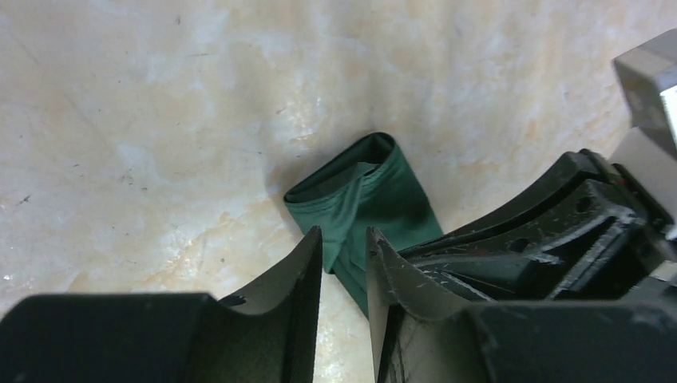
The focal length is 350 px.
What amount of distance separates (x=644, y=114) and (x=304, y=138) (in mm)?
163

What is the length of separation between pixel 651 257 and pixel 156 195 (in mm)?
217

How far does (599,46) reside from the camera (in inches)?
13.11

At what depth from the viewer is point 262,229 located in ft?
0.670

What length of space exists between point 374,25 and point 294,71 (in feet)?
0.192

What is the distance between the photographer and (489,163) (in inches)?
11.56

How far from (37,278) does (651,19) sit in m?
0.564

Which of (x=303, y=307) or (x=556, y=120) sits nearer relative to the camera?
(x=303, y=307)

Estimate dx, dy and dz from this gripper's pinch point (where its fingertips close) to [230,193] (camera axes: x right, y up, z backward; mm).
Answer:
(-62, 18, -40)

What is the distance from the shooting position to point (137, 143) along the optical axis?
16.1cm

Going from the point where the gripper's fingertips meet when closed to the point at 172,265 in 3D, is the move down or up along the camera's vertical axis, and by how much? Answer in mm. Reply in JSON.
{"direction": "down", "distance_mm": 20}

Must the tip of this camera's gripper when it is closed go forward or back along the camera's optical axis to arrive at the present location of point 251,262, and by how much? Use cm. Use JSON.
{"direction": "forward", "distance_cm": 5.7}

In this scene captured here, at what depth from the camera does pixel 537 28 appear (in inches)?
11.08

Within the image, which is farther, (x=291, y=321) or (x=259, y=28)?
(x=259, y=28)

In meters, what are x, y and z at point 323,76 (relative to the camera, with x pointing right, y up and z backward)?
(-0.012, 0.067, -0.199)

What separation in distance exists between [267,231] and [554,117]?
0.944ft

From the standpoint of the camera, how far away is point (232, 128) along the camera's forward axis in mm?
181

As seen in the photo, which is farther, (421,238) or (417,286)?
(421,238)

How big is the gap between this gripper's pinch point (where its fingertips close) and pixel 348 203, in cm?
4.9

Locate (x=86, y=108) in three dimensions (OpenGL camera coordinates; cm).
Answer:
(-11.2, 3.6, -14.8)

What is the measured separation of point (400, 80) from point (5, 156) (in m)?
0.204

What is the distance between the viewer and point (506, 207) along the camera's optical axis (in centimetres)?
18.9

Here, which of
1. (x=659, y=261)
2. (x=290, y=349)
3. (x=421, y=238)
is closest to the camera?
(x=290, y=349)

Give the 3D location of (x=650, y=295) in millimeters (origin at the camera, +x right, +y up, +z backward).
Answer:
(124, -42, -138)

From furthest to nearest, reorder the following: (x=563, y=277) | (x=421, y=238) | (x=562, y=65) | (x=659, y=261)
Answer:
(x=562, y=65)
(x=421, y=238)
(x=563, y=277)
(x=659, y=261)

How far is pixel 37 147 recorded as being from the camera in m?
0.143

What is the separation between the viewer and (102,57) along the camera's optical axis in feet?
0.481
